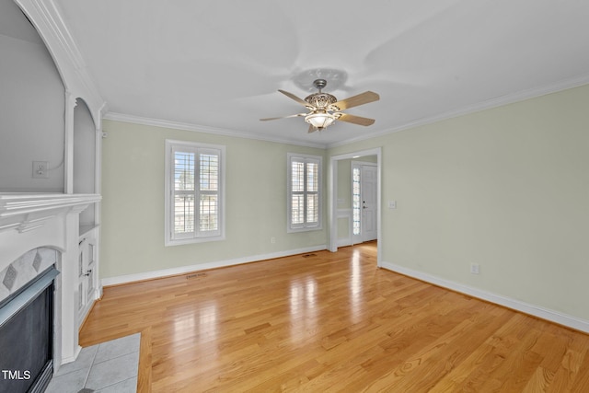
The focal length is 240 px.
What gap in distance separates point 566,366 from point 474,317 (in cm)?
75

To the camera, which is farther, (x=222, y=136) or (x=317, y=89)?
(x=222, y=136)

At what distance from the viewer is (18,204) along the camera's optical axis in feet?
3.33

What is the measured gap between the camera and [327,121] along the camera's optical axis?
95.8 inches

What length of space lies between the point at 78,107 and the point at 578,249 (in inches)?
212

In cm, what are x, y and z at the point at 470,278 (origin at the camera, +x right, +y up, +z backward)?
(229, -106, -309)

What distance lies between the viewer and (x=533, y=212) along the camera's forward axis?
8.52 feet

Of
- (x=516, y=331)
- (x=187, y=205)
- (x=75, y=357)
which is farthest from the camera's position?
(x=187, y=205)

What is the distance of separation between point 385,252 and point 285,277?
1.78 meters

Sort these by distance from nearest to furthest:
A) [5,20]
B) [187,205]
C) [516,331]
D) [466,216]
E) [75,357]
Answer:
[5,20] → [75,357] → [516,331] → [466,216] → [187,205]

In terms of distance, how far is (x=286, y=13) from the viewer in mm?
1507

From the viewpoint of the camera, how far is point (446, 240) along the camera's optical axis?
10.9ft

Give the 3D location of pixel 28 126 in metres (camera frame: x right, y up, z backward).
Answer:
(-1.89, 0.50, -1.70)

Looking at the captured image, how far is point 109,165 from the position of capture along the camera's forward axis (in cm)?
331

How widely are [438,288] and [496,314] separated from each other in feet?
2.39

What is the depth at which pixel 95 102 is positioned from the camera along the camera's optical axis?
2707 mm

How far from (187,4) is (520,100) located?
341 centimetres

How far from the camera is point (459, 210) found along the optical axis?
319cm

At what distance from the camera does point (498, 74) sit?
7.38 ft

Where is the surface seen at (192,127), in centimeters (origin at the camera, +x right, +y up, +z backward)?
(-165, 112, -386)

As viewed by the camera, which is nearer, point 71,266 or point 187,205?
point 71,266

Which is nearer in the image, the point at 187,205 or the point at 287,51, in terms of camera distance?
the point at 287,51

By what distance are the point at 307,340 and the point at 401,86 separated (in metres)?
2.68
